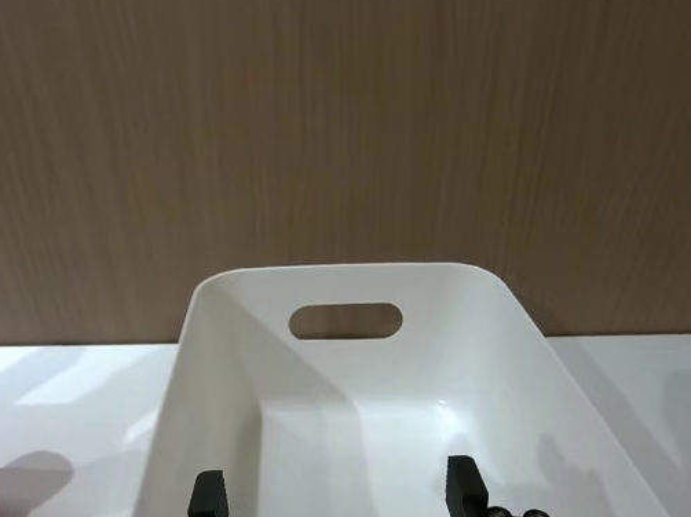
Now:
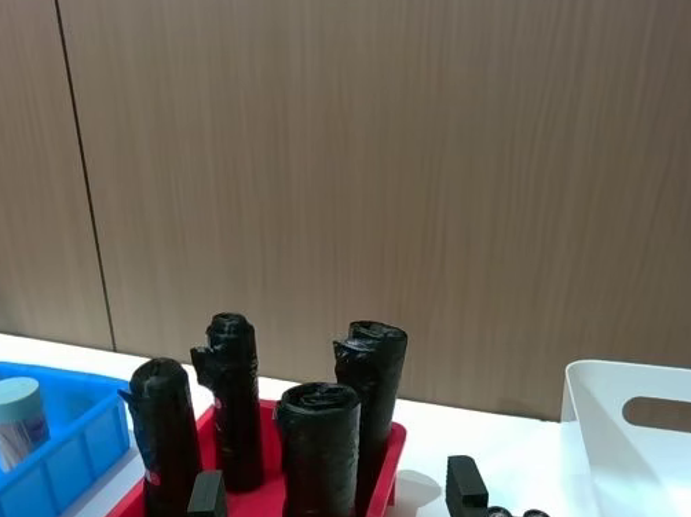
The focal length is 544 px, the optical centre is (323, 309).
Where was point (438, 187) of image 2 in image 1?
[3, 38]
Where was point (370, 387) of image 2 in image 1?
out of view
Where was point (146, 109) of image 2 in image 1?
out of view
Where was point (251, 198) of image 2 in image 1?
out of view
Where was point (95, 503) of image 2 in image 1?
out of view
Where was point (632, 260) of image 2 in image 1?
[289, 127]
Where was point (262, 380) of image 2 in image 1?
out of view
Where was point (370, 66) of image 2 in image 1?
out of view
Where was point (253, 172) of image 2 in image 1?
out of view
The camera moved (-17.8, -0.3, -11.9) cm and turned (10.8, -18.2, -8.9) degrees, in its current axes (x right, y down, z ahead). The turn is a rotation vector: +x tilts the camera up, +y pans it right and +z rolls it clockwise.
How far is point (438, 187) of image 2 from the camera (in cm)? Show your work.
In image 1: (3, 38)
Lens distortion: small
With the camera's turn undone = (3, 38) rotated by (-10.8, 18.2, 8.9) degrees = (247, 152)
Disparity in x = 247 - 438 = -191 px
Pixels from centre = 247 - 323 = -76 px
Depth = (focal length * move right - pixels from centre * move ahead) / disparity = (544 * (-17.8) - (-76) * (-11.9)) / (-191) = (-9683.2 - 904.4) / (-191) = -10587.6 / (-191) = 55.4 cm
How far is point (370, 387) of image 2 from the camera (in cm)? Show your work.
In image 1: out of view, so can't triangulate
Estimated depth ~ 41.2 cm
